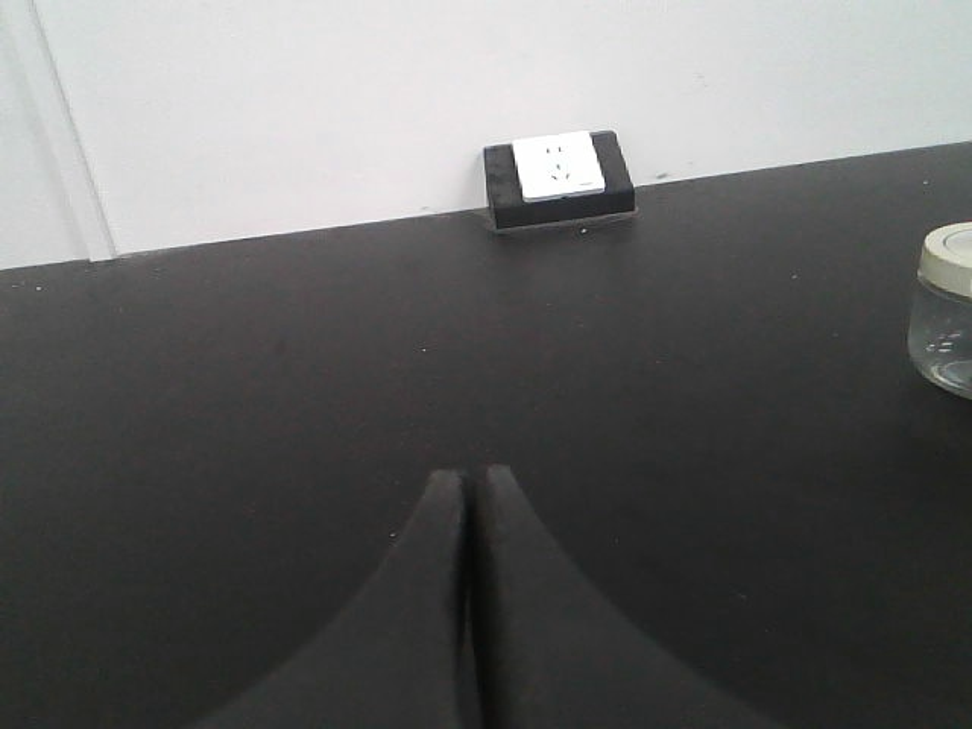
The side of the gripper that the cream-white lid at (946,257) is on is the right.
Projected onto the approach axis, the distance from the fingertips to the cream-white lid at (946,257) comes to 27 centimeters.
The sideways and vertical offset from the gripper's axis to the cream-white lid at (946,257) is 25 centimeters right and 4 centimeters down.
